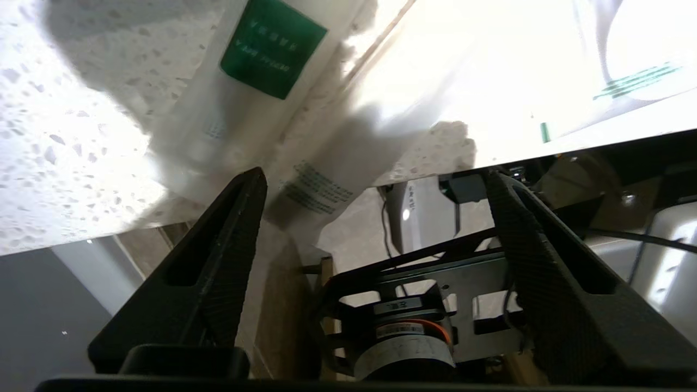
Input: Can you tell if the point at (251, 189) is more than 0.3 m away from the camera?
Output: no
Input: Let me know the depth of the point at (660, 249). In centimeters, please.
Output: 30.2 cm
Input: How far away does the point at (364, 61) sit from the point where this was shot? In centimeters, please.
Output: 13.6 cm
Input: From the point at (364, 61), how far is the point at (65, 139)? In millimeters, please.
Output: 124 mm
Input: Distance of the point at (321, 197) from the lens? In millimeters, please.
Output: 147 mm
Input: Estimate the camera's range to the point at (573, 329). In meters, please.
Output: 0.081 m
